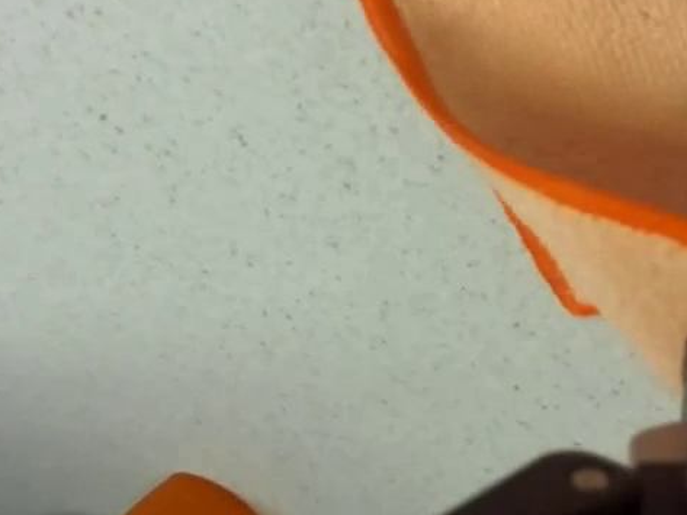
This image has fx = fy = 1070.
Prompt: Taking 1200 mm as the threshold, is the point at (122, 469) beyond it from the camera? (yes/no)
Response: No.

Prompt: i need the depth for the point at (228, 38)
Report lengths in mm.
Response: 291 mm.

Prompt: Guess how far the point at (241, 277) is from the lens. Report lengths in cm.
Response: 36.9 cm.

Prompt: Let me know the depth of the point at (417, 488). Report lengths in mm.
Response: 416 mm.

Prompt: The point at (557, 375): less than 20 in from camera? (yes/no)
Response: Yes.

